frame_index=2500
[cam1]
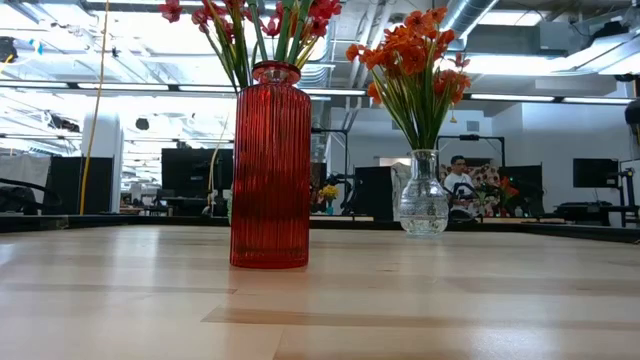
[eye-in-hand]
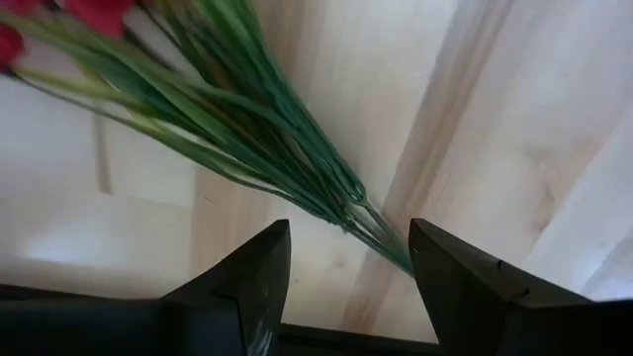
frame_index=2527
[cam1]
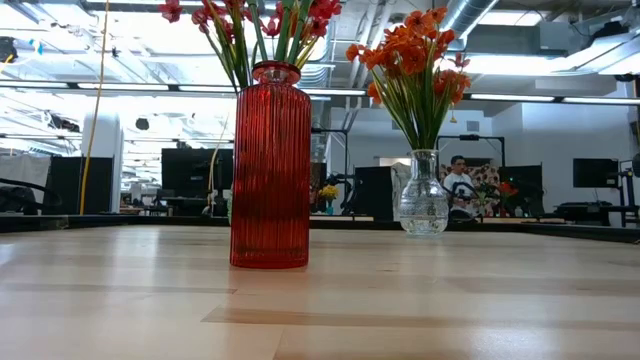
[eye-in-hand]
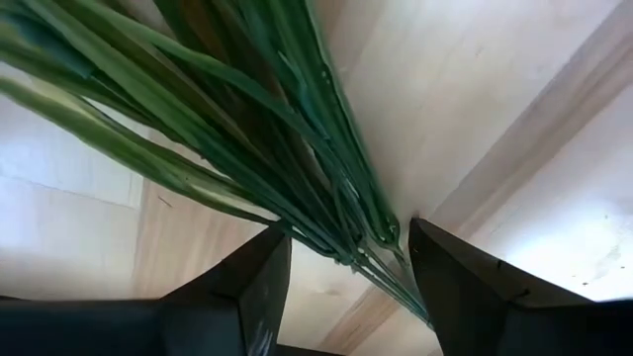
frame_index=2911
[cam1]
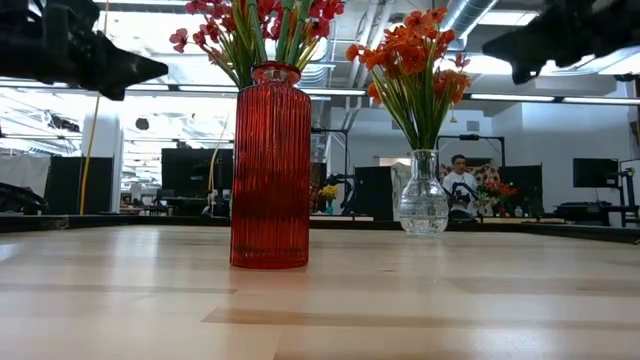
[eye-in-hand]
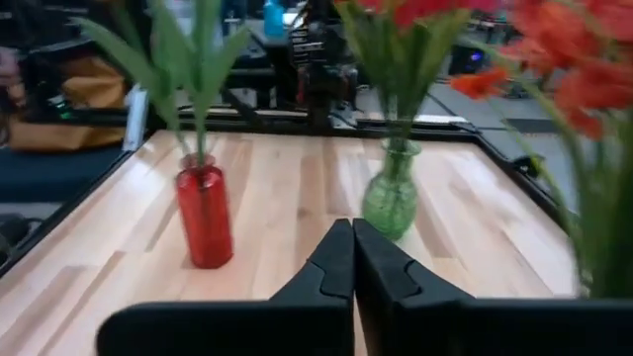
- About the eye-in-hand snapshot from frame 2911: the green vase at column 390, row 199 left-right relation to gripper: right
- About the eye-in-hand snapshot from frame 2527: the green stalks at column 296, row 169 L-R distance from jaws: left by 1.7cm
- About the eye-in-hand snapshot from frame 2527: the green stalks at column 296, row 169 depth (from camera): 8.7cm
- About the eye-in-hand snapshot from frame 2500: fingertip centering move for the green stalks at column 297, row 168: left by 2.1cm / up by 1.1cm
